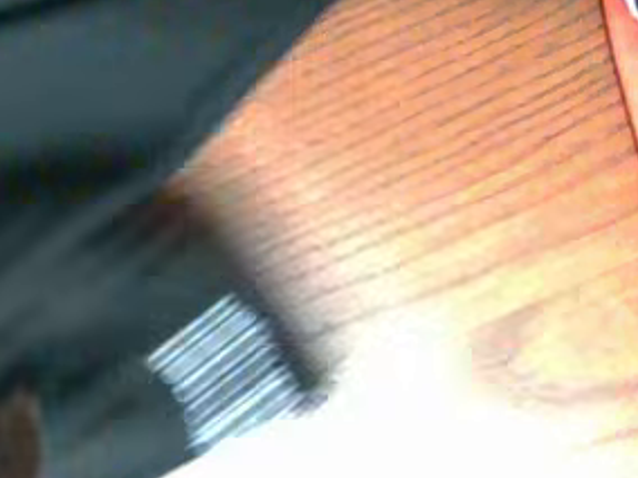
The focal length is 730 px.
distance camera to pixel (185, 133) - 23.4 centimeters
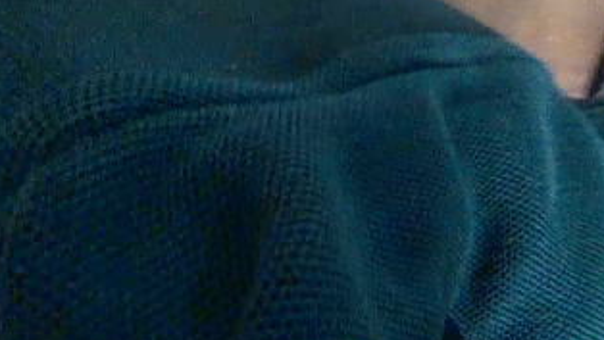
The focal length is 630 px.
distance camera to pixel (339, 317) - 7.1 centimeters
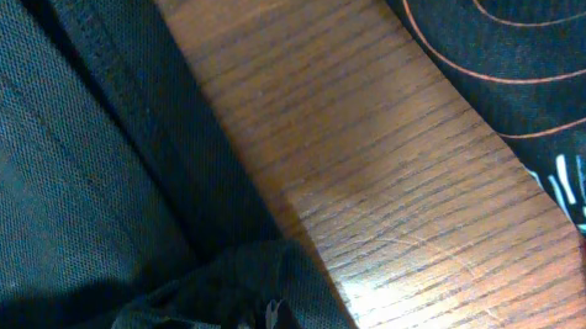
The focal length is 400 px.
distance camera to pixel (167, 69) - 10.0 centimeters
